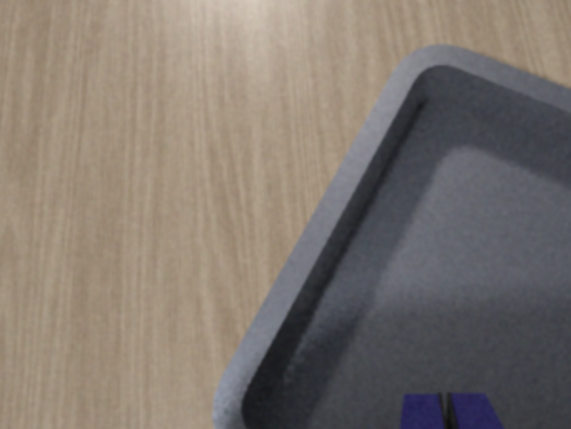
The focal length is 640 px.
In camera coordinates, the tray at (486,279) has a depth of 167 millimetres.
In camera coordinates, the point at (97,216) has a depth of 197 millimetres.
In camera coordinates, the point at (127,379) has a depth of 180 millimetres.
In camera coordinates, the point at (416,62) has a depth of 171 millimetres.
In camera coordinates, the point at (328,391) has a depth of 166 millimetres.
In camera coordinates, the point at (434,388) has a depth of 162 millimetres.
